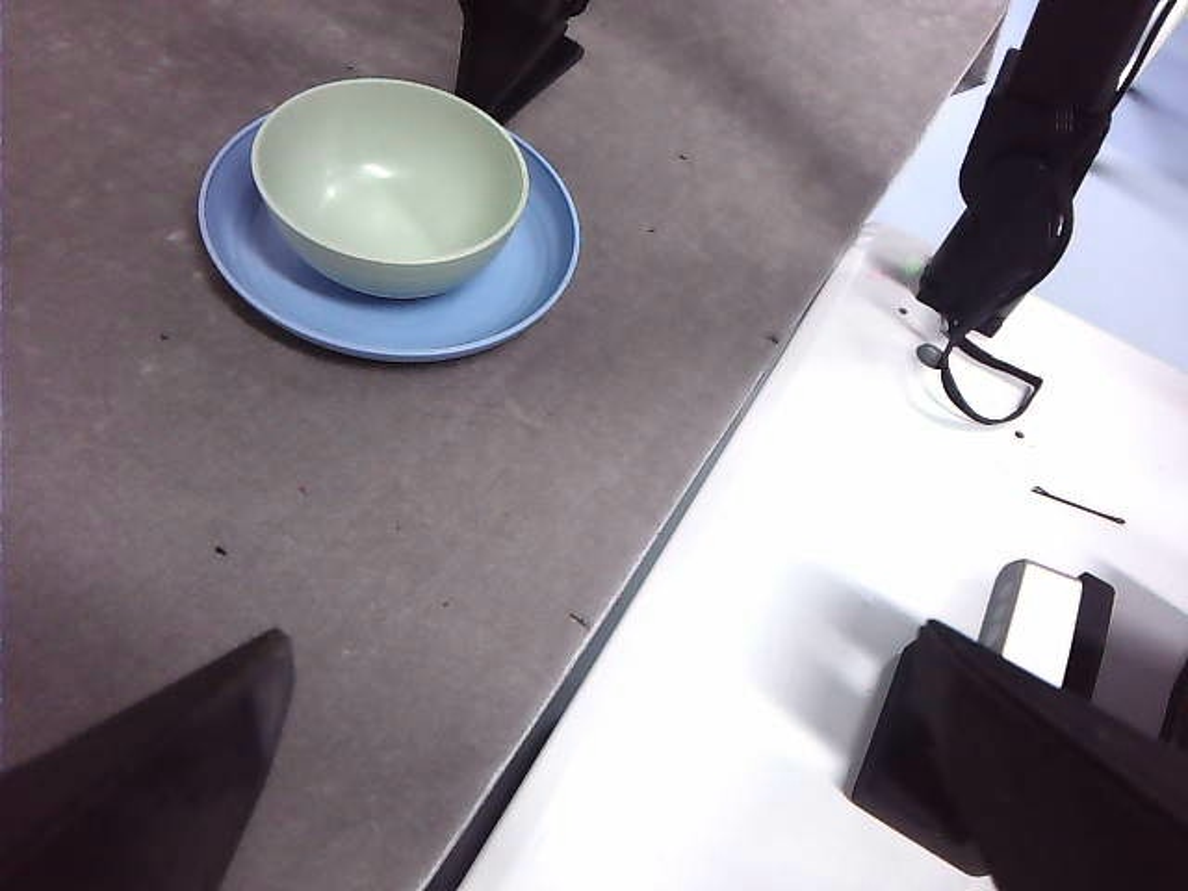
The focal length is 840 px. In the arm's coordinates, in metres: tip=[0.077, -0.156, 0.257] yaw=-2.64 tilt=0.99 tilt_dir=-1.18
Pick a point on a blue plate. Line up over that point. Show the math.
Blue plate: at (468, 320)
Spot straight below the gripper: below the image
Gap right in the image ~ -0.040 m
Gap up in the image ~ 0.276 m
Image right, in the arm's axes = (cos(yaw), sin(yaw)) = (cos(-2.64), sin(-2.64)) = (-0.877, -0.481)
Image up, in the arm's axes = (-sin(yaw), cos(yaw)) = (0.481, -0.877)
Move = gap right * image right + gap up * image up = -0.040 * (-0.877, -0.481) + 0.276 * (0.481, -0.877) = (0.168, -0.223) m
Goal = tip + move = (0.077, -0.156) + (0.168, -0.223) = (0.245, -0.379) m
Length of the move = sqrt(0.168**2 + (-0.223)**2) = 0.279 m
Lined up before moving (within 0.02 m)? 0.279 >= 0.02, so no
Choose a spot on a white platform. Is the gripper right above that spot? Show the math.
White platform: at (860, 515)
Spot straight below the gripper: below the image
Gap right in the image ~ 0.176 m
Gap up in the image ~ 0.186 m
Image right, in the arm's axes = (cos(yaw), sin(yaw)) = (cos(-2.64), sin(-2.64)) = (-0.877, -0.481)
Image up, in the arm's axes = (-sin(yaw), cos(yaw)) = (0.481, -0.877)
Move = gap right * image right + gap up * image up = 0.176 * (-0.877, -0.481) + 0.186 * (0.481, -0.877) = (-0.065, -0.248) m
Goal = tip + move = (0.077, -0.156) + (-0.065, -0.248) = (0.012, -0.404) m
Length of the move = sqrt((-0.065)**2 + (-0.248)**2) = 0.256 m
Lined up (within 0.02 m)? 0.256 >= 0.02, so no
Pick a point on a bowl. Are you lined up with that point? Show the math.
Bowl: at (394, 186)
Spot straight below the gripper: below the image
Gap right in the image ~ -0.091 m
Gap up in the image ~ 0.359 m
Image right, in the arm's axes = (cos(yaw), sin(yaw)) = (cos(-2.64), sin(-2.64)) = (-0.877, -0.481)
Image up, in the arm's axes = (-sin(yaw), cos(yaw)) = (0.481, -0.877)
Move = gap right * image right + gap up * image up = -0.091 * (-0.877, -0.481) + 0.359 * (0.481, -0.877) = (0.252, -0.271) m
Goal = tip + move = (0.077, -0.156) + (0.252, -0.271) = (0.329, -0.427) m
Length of the move = sqrt(0.252**2 + (-0.271)**2) = 0.370 m
Lined up (within 0.02 m)? 0.370 >= 0.02, so no
